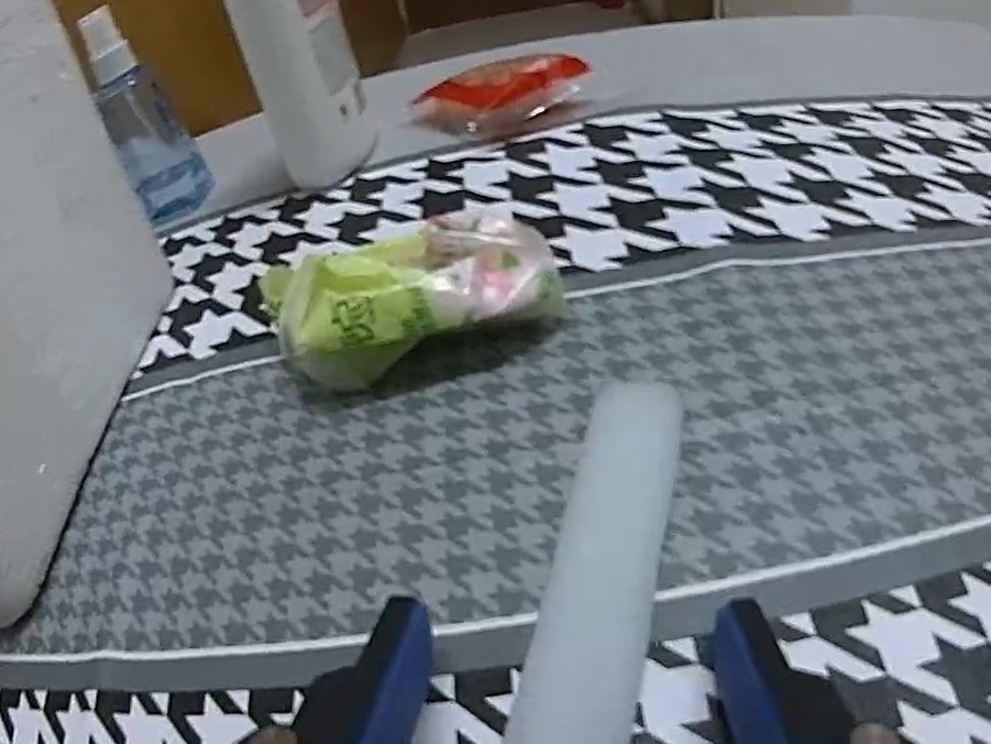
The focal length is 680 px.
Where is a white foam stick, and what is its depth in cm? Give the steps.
Position in the image: (598, 604)
Endpoints: (538, 614), (650, 643)
Apparent size = √((650 − 538)² + (643 − 614)²) = 116 px
Actual size ≈ 2.3 cm
Distance = focal length × actual size ÷ apparent size = 680 × 2.3 ÷ 116 = 13.5 cm
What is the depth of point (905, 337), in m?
0.175
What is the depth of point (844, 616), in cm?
12.7
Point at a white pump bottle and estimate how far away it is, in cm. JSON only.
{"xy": [285, 21], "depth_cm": 22.4}
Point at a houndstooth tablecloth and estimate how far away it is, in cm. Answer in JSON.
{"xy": [956, 373], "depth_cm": 16.3}
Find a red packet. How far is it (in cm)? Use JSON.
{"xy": [505, 87], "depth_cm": 27.5}
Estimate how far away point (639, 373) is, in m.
0.179
